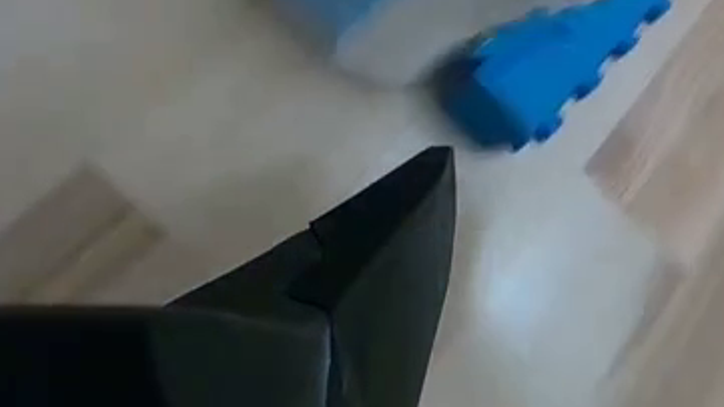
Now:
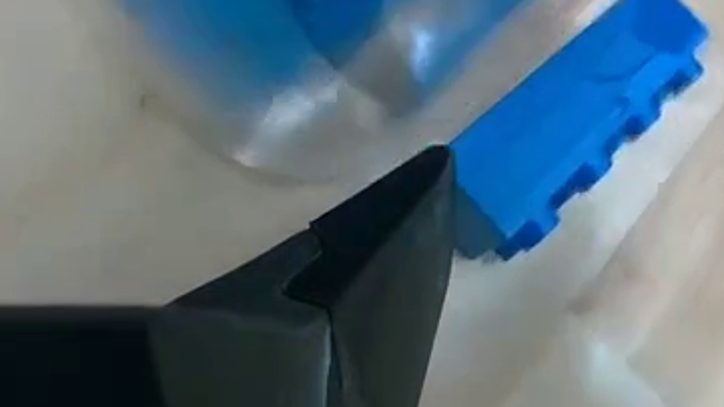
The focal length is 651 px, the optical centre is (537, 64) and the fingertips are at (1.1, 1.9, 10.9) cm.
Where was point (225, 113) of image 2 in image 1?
[317, 21]
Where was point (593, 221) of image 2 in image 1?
[594, 112]
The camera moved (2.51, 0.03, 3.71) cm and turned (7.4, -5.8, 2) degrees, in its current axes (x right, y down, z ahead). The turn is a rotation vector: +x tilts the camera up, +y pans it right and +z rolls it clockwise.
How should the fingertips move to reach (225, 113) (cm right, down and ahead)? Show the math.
In image 1: (317, 21)
Lens distortion: small
With the camera's turn undone = (317, 21) rotated by (-7.4, 5.8, -2) degrees = (388, 112)
Parallax in x = 388 - 225 = 163 px
Pixels from centre = 388 - 537 = -149 px
Depth = (focal length * move right - pixels from centre * move ahead) / parallax = (651 * 2.51 - (-149) * 3.71) / 163 = (1634.01 - (-552.79)) / 163 = 2186.8 / 163 = 13.4 cm
Right of the camera = (x - centre x) * depth / focal length = (225 - 537) * 13.4 / 651 = -6.4 cm
Down from the camera = (y - centre y) * depth / focal length = (113 - 64) * 13.4 / 651 = 1.0 cm
From the fingertips = (right, down, depth) - fingertips = (-6.4, 1.0, 13.4) - (1.1, 1.9, 10.9) = (-7.5, -0.9, 2.5) cm
If I closed now, would that point be between the fingertips? no
